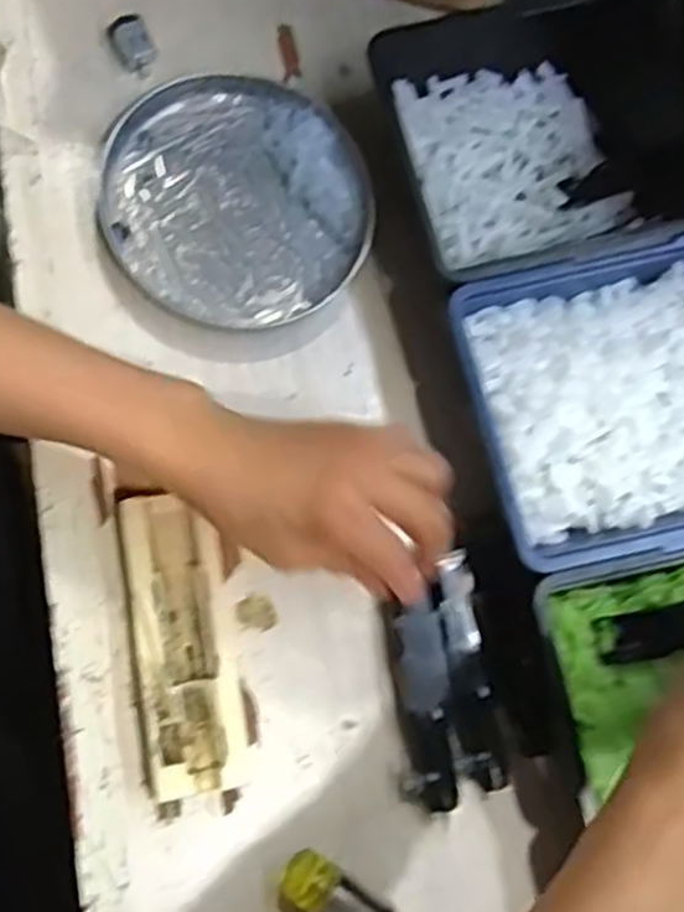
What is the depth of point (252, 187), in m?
0.470
